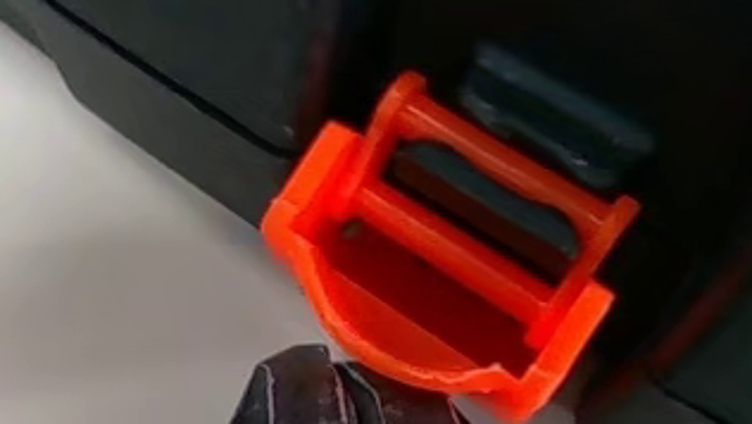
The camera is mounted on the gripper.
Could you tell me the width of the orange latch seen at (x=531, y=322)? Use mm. Around 28 millimeters, I'd say.
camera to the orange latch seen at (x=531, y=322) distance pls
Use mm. It's roughly 79 millimeters from the lens.
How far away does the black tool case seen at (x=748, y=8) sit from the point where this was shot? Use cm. The black tool case seen at (x=748, y=8) sits about 6.4 centimeters away.
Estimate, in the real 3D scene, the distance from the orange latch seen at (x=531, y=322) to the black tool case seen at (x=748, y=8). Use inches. ~1.1 inches
